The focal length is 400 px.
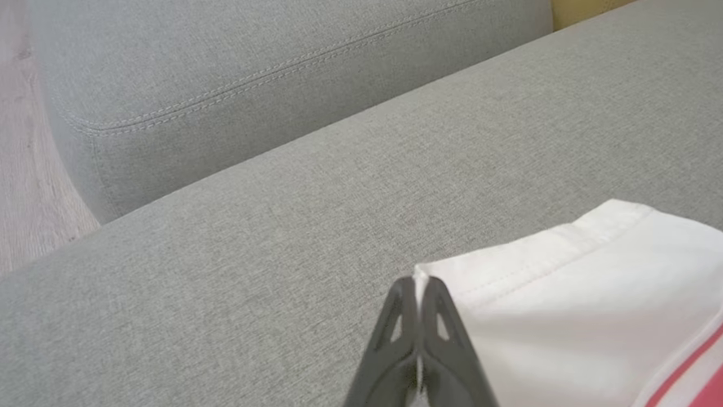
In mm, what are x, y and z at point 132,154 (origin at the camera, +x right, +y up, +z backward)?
(-188, 39, -364)

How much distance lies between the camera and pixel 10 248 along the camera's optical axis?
0.72 m

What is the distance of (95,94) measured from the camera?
37.3cm

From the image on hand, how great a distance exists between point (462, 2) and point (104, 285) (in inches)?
16.07

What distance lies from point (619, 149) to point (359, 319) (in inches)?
7.03

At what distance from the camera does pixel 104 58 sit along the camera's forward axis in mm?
387

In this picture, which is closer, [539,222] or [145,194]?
[539,222]

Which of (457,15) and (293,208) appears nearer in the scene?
(293,208)

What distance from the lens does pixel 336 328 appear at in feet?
0.57

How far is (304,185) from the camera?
24.4cm

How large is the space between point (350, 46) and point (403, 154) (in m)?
0.20

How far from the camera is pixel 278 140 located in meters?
0.39

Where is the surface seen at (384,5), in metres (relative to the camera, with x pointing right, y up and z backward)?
(0.024, 0.192, -0.414)

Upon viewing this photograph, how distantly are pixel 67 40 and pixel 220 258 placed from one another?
0.34 meters

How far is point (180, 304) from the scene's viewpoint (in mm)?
199

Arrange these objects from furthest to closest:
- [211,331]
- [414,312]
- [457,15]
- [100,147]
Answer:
[457,15] > [100,147] > [211,331] > [414,312]

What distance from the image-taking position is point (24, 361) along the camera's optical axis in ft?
0.64
